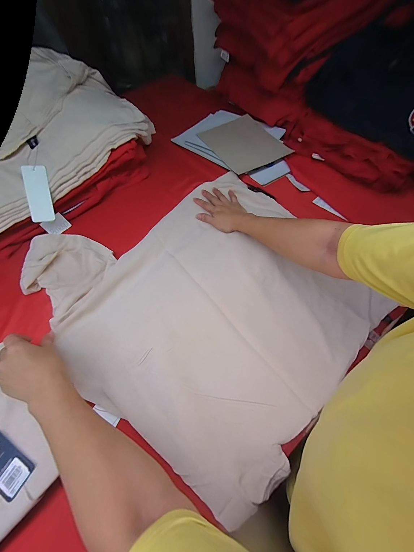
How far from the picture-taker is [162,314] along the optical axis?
0.410 m

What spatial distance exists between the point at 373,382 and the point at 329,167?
60.9 centimetres

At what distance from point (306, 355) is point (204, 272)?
26.2 cm

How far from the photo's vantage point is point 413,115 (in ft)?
1.866

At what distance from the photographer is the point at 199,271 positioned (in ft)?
1.470

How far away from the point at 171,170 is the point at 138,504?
0.674 metres

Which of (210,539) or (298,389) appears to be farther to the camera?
(298,389)

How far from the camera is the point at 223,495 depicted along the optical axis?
290 millimetres

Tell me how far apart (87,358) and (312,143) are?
2.650 ft

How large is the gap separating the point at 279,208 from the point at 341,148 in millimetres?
256

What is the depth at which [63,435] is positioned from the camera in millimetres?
237

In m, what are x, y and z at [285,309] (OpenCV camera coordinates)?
(0.165, 0.070, 0.425)

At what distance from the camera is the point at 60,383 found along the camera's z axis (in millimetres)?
283

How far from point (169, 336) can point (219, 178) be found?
0.456 metres

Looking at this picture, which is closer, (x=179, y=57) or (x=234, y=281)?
(x=234, y=281)

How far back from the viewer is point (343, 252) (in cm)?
27.7

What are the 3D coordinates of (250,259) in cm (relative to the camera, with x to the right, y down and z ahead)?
(10.0, -3.8, 46.2)

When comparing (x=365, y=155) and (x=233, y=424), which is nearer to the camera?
(x=233, y=424)

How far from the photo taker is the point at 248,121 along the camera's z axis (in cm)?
69.0

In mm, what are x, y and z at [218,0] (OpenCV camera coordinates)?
(33, -832, 611)

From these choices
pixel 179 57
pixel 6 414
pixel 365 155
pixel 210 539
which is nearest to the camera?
pixel 210 539

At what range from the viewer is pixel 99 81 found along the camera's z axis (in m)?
0.561

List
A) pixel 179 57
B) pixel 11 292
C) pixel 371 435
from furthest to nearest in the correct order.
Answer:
pixel 179 57 → pixel 11 292 → pixel 371 435
